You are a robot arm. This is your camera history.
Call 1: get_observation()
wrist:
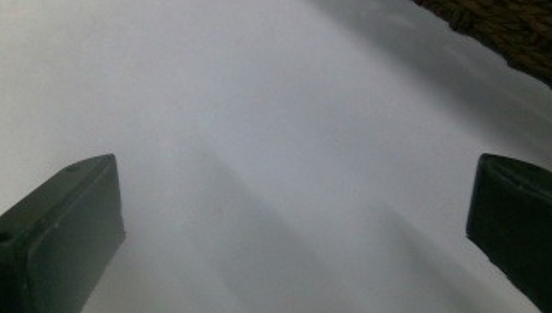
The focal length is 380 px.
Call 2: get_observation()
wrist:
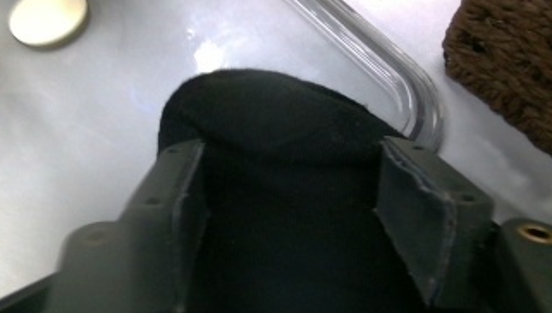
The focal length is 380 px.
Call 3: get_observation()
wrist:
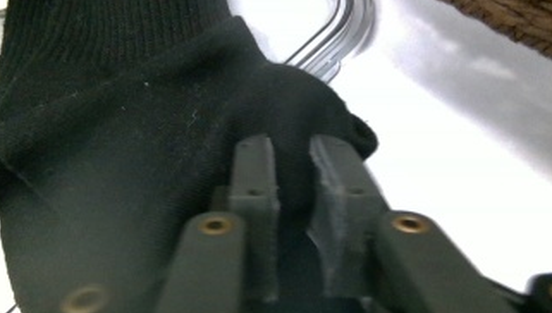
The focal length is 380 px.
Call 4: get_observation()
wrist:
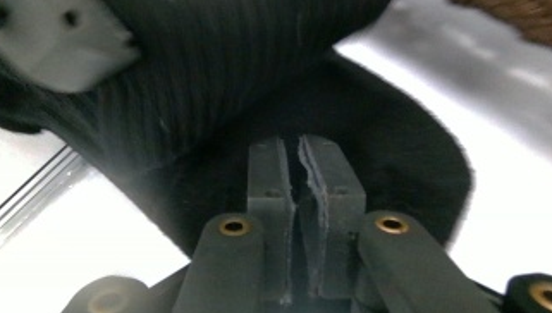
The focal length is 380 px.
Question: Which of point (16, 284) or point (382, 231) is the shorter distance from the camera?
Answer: point (382, 231)

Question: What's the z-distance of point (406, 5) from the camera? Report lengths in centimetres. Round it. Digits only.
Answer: 14

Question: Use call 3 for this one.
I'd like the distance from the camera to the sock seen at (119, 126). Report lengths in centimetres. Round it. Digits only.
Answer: 10

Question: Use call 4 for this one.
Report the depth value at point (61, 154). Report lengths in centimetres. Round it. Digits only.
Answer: 14

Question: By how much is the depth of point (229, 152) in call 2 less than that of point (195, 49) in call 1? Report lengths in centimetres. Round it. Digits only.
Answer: 6

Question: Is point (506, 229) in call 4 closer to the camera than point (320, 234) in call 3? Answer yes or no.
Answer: No.

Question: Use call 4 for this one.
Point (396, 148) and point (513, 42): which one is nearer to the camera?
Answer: point (396, 148)

